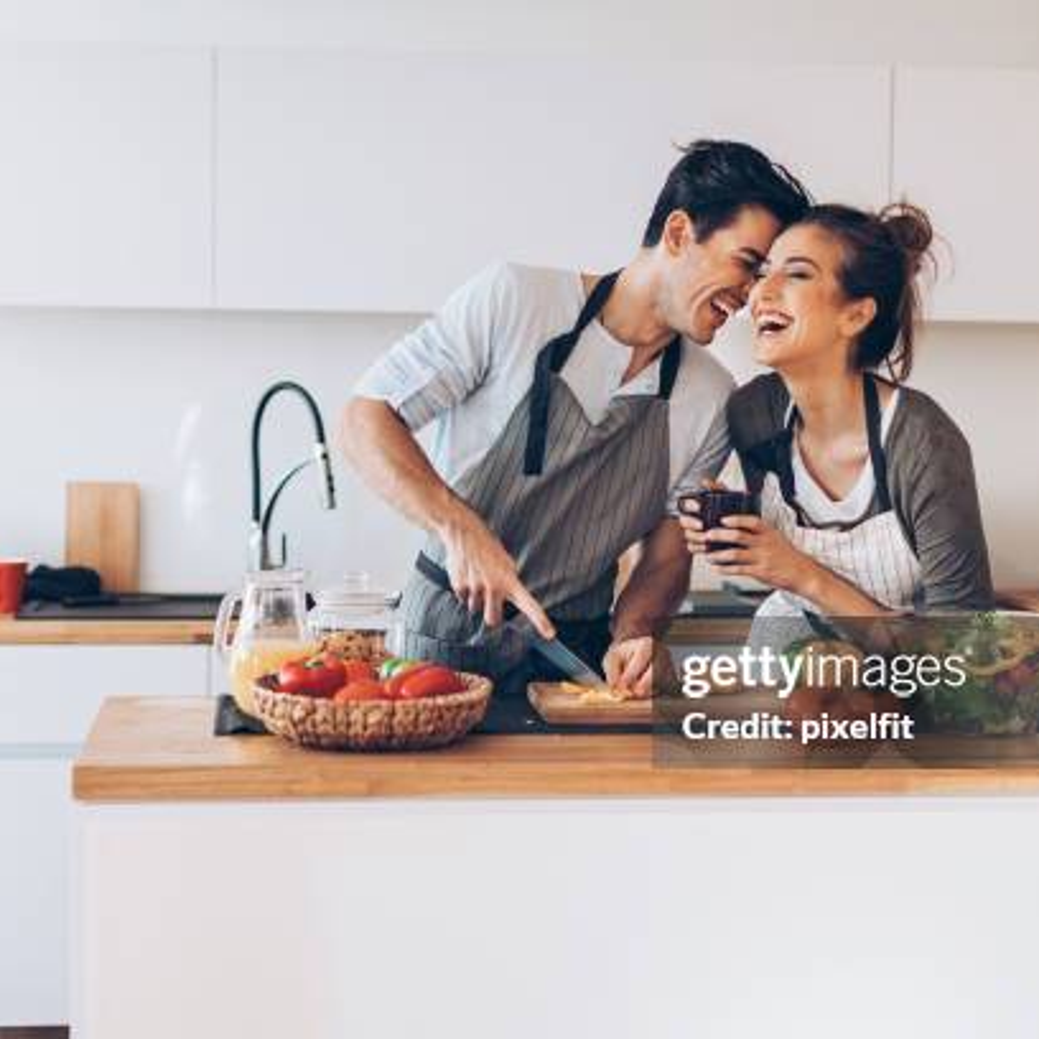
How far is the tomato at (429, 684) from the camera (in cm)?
226.4
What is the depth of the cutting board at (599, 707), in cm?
253.9
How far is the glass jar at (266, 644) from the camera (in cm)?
245.9
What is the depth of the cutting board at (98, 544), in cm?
428.1
